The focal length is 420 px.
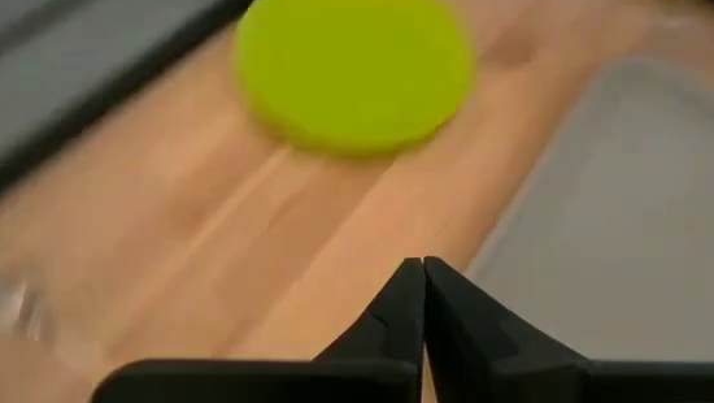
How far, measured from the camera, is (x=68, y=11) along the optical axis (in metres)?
0.44

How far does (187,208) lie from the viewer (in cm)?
36.4

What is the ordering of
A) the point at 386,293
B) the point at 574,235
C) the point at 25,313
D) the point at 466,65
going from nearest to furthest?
1. the point at 386,293
2. the point at 25,313
3. the point at 574,235
4. the point at 466,65

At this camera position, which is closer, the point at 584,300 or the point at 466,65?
the point at 584,300

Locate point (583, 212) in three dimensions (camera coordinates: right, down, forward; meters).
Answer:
(0.217, 0.011, 0.391)

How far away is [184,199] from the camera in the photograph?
1.205 feet

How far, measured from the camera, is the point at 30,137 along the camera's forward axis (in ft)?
1.19

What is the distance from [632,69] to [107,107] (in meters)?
0.56

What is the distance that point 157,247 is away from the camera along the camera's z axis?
348 mm

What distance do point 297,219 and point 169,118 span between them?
6.19 inches

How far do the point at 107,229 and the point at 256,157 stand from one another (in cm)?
13.4

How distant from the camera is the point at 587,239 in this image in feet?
1.24

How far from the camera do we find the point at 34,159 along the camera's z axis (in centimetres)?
36.5

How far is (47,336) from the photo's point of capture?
314 millimetres

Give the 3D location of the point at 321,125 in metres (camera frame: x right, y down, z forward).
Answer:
(-0.033, -0.071, 0.397)

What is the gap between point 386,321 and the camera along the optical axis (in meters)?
0.07

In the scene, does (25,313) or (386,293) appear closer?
(386,293)

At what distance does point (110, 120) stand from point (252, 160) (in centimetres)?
13.5

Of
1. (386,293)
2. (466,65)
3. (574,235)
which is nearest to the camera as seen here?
(386,293)

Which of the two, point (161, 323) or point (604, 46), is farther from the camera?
point (604, 46)

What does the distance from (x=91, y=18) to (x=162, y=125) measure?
5.83 inches

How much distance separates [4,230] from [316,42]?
0.32 metres

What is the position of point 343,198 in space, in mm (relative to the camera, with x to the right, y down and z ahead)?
(-12, -3, 381)
